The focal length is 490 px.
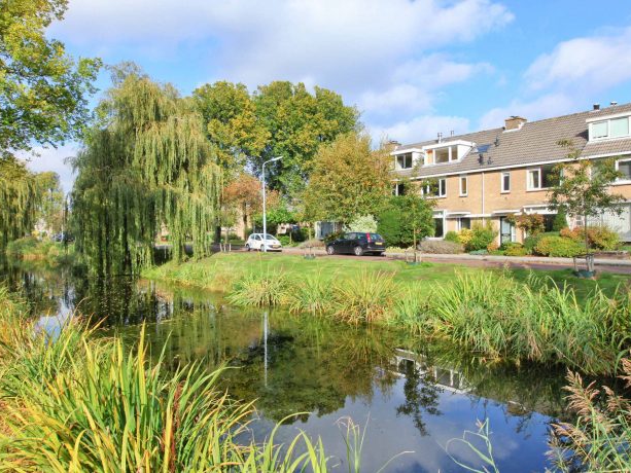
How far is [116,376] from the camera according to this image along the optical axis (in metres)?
3.94

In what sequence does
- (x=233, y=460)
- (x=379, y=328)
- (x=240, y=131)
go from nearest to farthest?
(x=233, y=460)
(x=379, y=328)
(x=240, y=131)

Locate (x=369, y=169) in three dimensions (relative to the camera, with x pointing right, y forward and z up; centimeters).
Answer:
(395, 3630, 498)

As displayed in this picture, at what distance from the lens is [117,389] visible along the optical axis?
3907 millimetres

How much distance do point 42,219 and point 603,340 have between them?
2300 inches

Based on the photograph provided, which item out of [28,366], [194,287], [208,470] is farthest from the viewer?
[194,287]

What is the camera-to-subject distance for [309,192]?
3820 cm

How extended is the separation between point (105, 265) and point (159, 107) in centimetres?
756

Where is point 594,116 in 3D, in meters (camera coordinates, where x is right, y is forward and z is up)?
(17.72, 31.11, 7.62)

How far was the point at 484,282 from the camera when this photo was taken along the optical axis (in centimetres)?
1038

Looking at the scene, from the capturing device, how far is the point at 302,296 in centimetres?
1423

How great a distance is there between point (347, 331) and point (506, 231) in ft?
75.7

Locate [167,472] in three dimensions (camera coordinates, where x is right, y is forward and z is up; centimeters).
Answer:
(-95, 318, -152)

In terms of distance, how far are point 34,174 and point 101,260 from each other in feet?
84.6

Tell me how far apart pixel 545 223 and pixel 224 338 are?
24.2 meters

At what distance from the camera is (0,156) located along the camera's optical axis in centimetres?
1610

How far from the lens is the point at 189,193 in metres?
22.7

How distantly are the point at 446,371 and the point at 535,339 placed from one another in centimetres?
166

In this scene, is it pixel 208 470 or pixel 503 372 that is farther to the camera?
pixel 503 372

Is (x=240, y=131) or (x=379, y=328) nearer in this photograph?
(x=379, y=328)

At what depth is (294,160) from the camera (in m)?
49.2

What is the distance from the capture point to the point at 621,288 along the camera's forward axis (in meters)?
11.0

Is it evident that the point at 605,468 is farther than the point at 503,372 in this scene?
No
